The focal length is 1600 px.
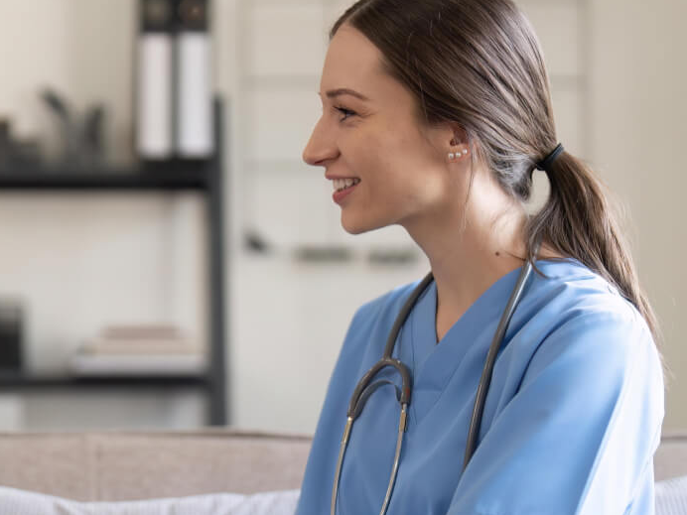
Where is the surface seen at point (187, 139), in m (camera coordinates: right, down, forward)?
(-0.35, -0.26, 3.56)

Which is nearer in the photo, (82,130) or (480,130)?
(480,130)

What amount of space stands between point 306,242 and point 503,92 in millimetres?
2337

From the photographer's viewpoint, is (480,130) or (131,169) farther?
(131,169)

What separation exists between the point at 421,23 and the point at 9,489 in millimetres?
722

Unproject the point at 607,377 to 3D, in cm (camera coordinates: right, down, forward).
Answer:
(21, 10, 130)

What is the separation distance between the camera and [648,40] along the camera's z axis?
3888 mm

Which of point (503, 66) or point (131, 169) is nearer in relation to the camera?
point (503, 66)

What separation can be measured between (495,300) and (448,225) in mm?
89

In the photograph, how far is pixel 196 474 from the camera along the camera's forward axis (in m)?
1.90

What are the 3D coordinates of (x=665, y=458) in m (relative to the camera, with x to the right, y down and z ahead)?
(0.38, 0.24, 1.93)

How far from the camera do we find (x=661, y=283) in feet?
12.4

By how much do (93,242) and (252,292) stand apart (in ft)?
1.28

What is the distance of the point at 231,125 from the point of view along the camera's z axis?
380 centimetres

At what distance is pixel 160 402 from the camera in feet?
12.1

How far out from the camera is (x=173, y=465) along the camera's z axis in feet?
6.25

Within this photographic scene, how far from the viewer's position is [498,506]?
48.5 inches

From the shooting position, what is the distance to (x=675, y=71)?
3.85 m

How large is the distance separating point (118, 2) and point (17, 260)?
0.65 meters

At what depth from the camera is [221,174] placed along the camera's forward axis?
12.3ft

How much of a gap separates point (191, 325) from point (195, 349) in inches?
8.8
